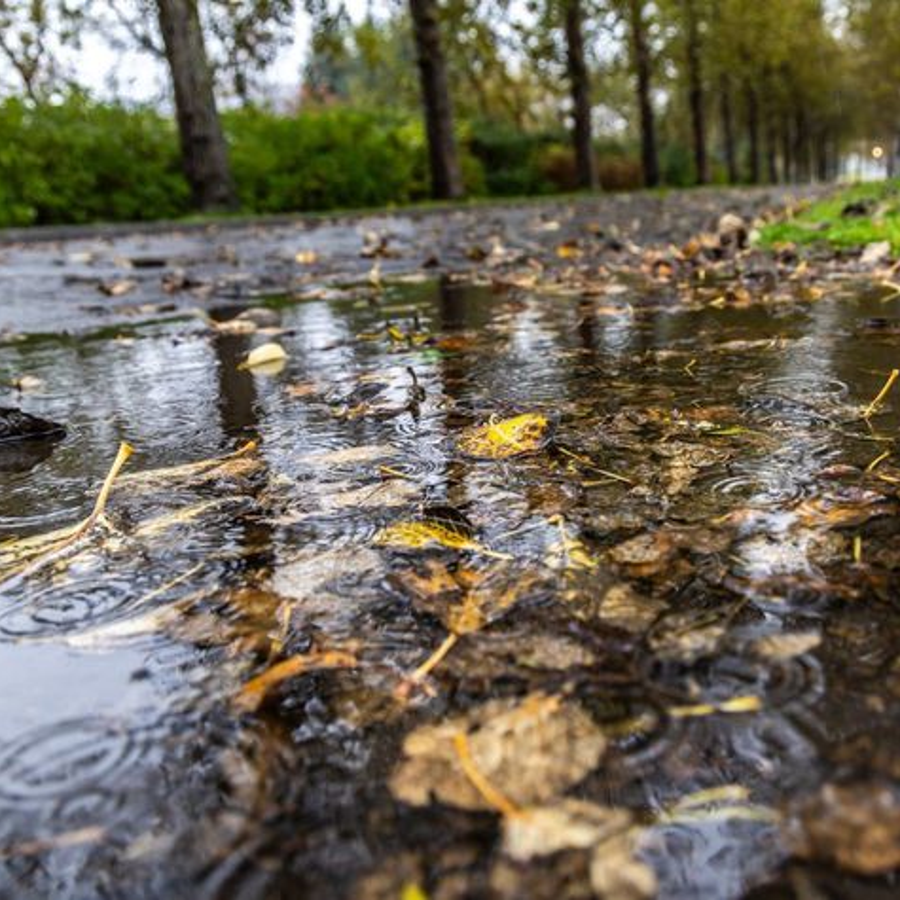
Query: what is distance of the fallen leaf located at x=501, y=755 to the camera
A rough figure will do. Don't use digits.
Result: thirty-six centimetres
